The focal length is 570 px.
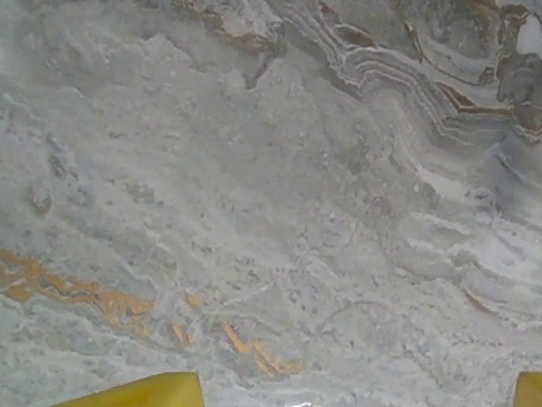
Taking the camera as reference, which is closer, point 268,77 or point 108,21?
point 108,21

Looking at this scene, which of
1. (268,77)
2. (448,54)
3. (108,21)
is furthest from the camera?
(448,54)

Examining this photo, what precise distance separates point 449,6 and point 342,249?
0.323 ft

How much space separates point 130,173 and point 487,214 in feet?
0.461

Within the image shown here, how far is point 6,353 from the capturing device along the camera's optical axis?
0.142 m

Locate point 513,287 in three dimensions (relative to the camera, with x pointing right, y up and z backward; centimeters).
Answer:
(10.3, -3.6, -23.2)

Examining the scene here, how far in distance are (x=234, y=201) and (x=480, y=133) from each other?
4.21 inches

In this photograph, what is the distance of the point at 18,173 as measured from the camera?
140mm

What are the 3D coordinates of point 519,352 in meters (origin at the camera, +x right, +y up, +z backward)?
(0.108, -0.065, -0.237)

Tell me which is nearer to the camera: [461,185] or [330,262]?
[330,262]

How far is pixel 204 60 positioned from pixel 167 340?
7.7 cm

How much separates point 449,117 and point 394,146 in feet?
0.096

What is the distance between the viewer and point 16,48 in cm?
13.8

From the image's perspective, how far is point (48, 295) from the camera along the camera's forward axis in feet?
0.477

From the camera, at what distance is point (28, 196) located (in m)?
0.142

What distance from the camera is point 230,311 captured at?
169 millimetres

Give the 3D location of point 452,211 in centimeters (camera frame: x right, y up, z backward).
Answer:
(6.9, -0.3, -21.0)

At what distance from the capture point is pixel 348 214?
0.612ft

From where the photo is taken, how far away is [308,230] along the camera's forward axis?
0.180 meters

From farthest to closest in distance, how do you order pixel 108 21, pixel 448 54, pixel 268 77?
pixel 448 54
pixel 268 77
pixel 108 21

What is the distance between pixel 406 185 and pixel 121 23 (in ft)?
0.347

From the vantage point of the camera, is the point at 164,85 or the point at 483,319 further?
the point at 483,319

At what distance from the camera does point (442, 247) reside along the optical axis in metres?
0.209
